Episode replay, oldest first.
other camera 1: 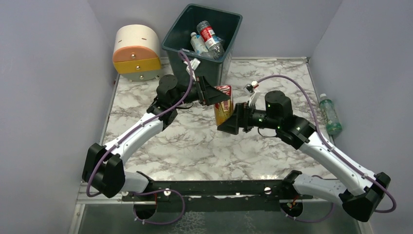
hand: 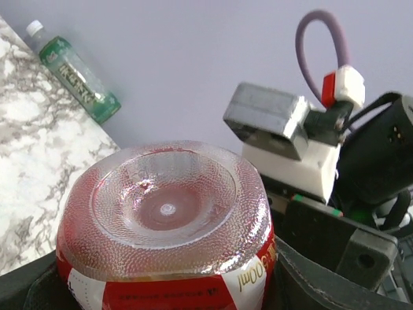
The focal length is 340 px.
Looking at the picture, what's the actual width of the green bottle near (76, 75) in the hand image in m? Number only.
0.060
